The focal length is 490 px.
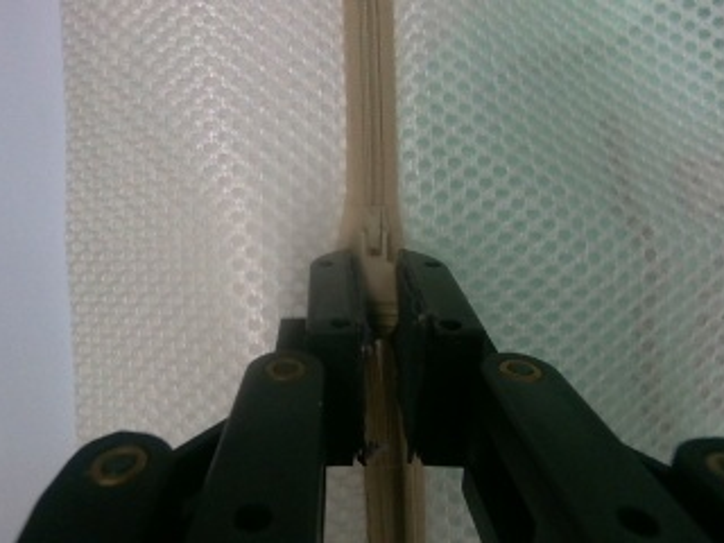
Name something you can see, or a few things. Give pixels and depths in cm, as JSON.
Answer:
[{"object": "zipper slider", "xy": [376, 243], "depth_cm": 10.2}]

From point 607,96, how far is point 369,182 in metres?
0.072

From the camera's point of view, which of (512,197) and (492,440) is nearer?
(492,440)

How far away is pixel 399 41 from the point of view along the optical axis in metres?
0.105

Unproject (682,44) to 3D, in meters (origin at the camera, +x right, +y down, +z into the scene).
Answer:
(0.081, -0.058, 0.131)

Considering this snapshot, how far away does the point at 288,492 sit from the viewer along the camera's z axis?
50mm

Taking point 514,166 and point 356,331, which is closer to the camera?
point 356,331

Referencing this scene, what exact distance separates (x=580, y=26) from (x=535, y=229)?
5.4 centimetres

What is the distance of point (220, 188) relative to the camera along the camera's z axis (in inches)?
4.86

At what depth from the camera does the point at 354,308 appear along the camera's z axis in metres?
0.081

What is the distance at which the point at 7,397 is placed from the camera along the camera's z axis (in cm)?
12.9

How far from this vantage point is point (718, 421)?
0.131m

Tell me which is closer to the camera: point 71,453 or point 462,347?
point 462,347

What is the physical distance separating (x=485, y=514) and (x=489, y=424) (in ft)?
0.042

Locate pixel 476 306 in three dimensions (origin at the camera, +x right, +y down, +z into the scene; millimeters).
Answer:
(28, 9, 123)

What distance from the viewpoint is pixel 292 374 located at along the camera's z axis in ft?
0.228

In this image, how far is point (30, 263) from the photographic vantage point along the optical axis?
0.130 meters

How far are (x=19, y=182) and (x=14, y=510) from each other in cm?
9.1
